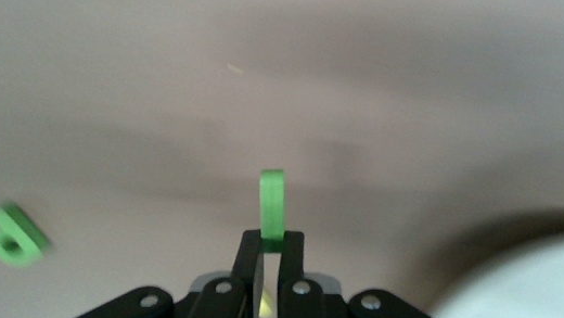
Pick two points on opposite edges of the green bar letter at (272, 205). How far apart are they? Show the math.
Real span: about 3.1 cm
Edges: (272, 170), (272, 251)
Apparent span = 251 - 170 = 81 px
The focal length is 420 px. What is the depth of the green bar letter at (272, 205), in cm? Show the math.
Depth = focal length * real span / apparent span = 420 * 3.1 / 81 = 16.1 cm
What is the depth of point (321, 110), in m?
0.202
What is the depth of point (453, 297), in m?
0.216
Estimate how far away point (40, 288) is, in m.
0.240
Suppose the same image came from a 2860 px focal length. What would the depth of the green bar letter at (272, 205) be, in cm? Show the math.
Depth = focal length * real span / apparent span = 2860 * 3.1 / 81 = 109.5 cm
